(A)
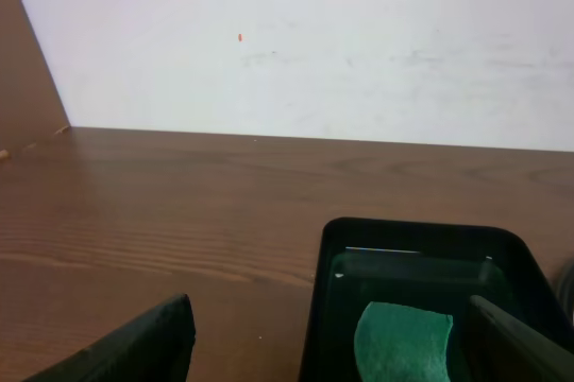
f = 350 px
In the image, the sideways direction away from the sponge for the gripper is left.
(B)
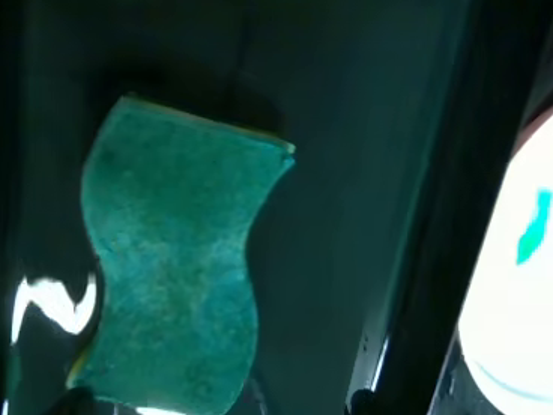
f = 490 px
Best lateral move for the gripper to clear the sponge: right.
